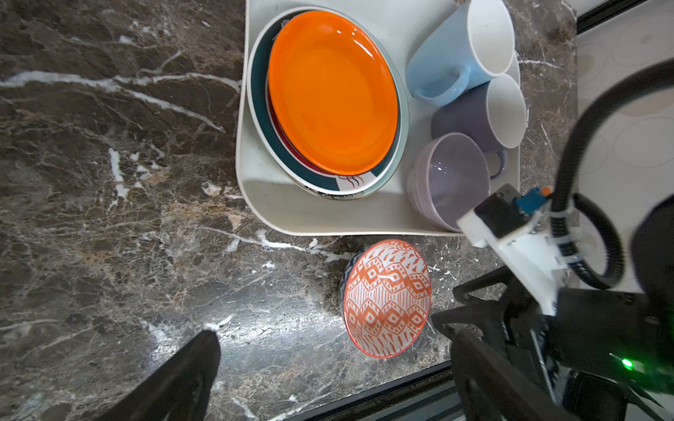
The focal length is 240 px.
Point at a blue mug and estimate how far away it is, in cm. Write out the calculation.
Location: (445, 69)
Edge pixels: (443, 22), (477, 86)
Span in the image = sqrt((477 - 443)^2 + (86 - 22)^2) = 72 px
Actual span: about 7.8 cm
Distance = focal length * actual span / span in the image = 240 * 7.8 / 72 = 26.0 cm
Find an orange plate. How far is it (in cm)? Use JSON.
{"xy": [332, 91], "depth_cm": 24.8}
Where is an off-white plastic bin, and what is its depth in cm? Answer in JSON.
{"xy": [328, 215], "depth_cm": 28.5}
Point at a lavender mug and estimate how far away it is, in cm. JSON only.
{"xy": [474, 117], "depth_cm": 28.9}
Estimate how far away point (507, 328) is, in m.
0.184
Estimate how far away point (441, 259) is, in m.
0.369
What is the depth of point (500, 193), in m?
0.194
